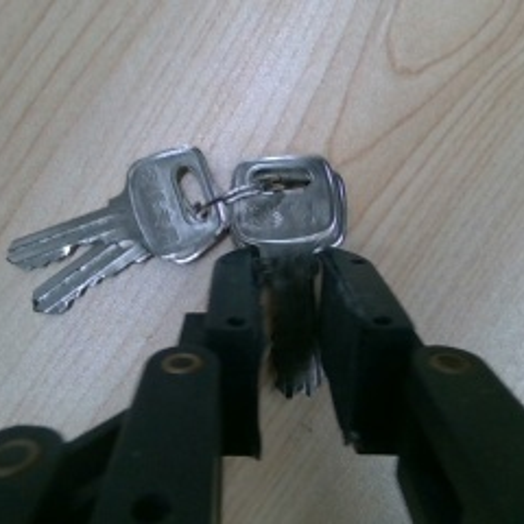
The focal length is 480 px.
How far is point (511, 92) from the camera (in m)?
0.112
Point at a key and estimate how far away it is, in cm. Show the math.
Pixel: (151, 223)
Endpoints: (22, 267), (213, 191)
Size in the image = sqrt((213 - 22)^2 + (267 - 191)^2) = 206 px
Physical size ≈ 4.8 cm
Distance = focal length * physical size / size in the image = 480 * 4.8 / 206 = 11.2 cm
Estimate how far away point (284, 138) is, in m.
0.112
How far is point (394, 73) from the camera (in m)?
0.112
